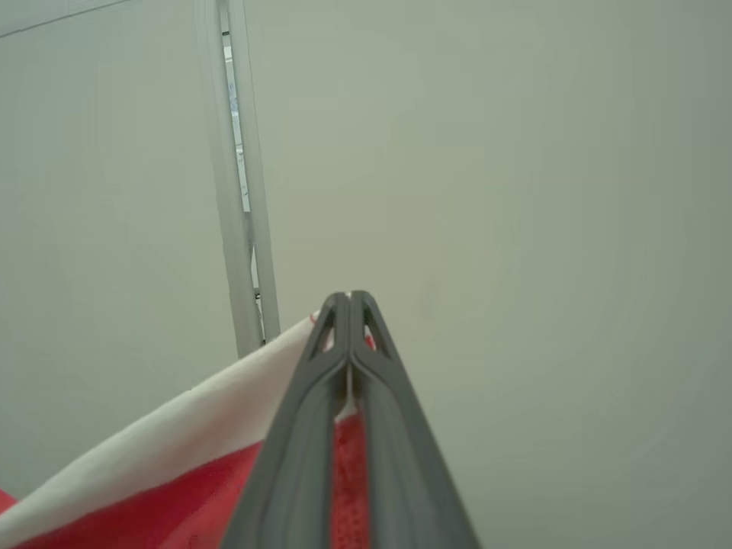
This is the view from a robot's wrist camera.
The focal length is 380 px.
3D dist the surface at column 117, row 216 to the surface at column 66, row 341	26.2 cm
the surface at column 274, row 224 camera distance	60.5 cm
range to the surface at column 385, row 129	57.0 cm
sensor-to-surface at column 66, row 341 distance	64.6 cm
